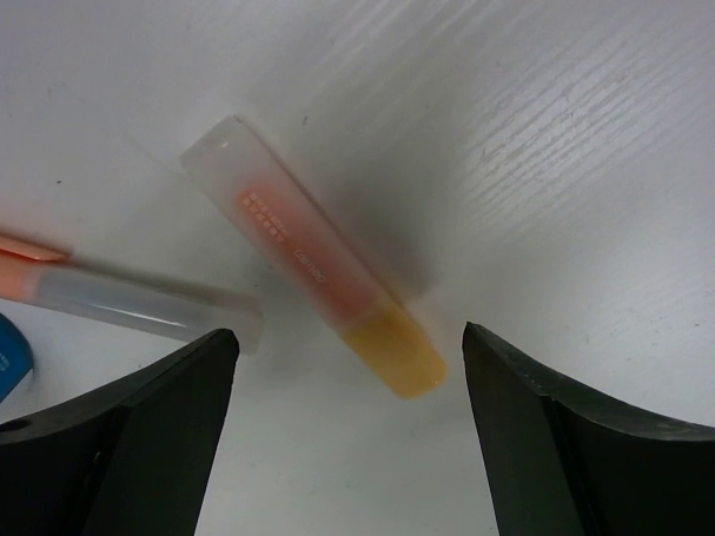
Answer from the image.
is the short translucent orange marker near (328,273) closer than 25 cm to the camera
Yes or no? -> Yes.
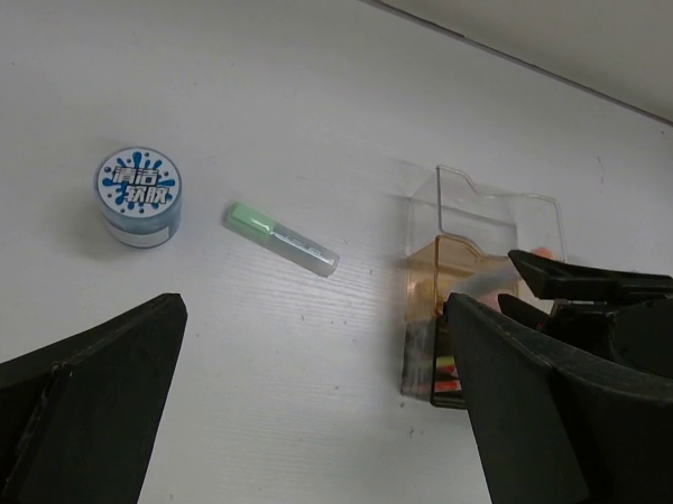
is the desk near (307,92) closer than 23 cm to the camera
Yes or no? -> No.
